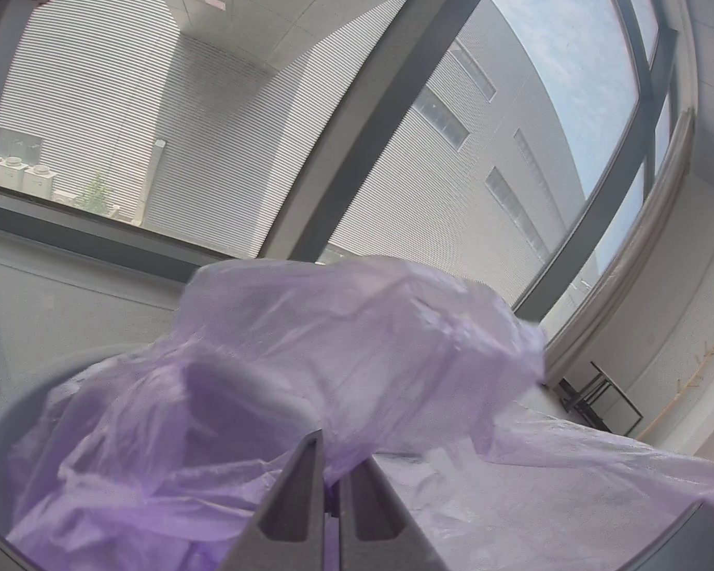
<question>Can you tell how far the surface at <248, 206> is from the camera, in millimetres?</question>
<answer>Somewhere near 591mm.</answer>
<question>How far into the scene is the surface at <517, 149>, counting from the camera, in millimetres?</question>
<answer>Somewhere near 821mm.</answer>
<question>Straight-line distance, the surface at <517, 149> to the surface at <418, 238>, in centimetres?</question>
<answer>It comes to 49.3cm.</answer>
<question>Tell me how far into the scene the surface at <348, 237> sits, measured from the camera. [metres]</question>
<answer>0.756m or so.</answer>
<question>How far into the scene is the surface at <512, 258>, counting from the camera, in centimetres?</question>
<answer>Looks like 117.2cm.</answer>
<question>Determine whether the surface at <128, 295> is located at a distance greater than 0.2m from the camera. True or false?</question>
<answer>True.</answer>
